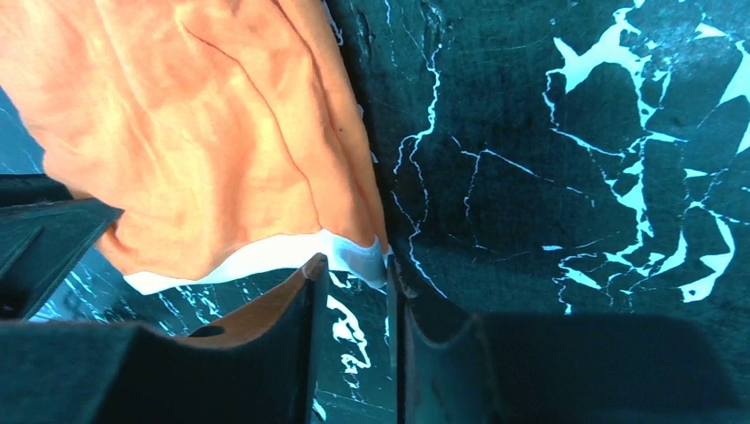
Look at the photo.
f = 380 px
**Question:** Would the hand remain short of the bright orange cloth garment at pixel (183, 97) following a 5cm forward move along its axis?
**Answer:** nope

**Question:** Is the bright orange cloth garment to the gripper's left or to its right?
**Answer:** left

